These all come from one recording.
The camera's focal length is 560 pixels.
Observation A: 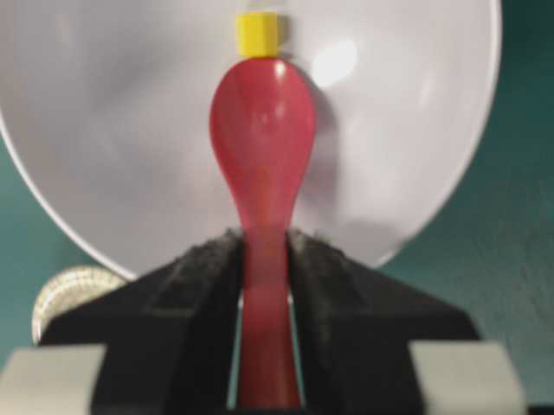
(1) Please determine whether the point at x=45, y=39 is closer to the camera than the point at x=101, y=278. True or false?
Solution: True.
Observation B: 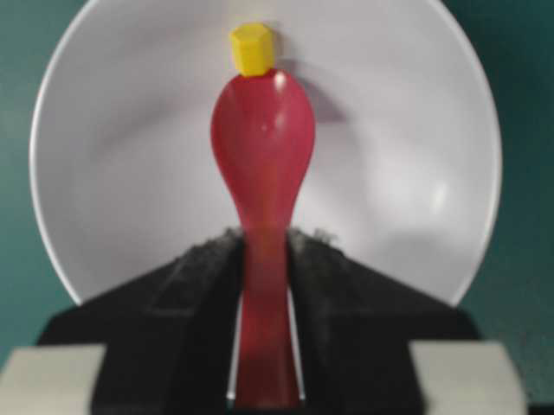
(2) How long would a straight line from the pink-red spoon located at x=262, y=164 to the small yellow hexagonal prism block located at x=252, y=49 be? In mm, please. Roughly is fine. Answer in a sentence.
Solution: The distance is about 42 mm.
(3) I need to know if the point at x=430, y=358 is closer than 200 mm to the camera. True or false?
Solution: True.
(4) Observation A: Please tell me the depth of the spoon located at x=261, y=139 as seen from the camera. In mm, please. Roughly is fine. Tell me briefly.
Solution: Looks like 181 mm.
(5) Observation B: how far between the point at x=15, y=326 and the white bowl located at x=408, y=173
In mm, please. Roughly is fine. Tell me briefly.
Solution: ~199 mm
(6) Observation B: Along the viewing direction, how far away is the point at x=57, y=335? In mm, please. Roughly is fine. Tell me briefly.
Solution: Roughly 81 mm from the viewpoint.
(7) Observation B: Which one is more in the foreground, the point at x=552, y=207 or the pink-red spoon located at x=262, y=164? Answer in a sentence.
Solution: The pink-red spoon located at x=262, y=164 is in front.
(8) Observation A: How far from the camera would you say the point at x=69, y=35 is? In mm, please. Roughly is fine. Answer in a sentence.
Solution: The camera is 182 mm from the point at x=69, y=35.
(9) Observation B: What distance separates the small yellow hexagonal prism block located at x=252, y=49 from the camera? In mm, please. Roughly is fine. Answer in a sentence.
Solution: The depth is 189 mm.
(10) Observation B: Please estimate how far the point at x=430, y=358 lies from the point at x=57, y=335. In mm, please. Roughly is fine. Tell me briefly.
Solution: ~53 mm
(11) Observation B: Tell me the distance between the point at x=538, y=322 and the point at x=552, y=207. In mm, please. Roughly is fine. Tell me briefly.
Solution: Approximately 49 mm.
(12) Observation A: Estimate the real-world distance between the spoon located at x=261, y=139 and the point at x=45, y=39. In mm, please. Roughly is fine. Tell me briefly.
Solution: Around 75 mm.
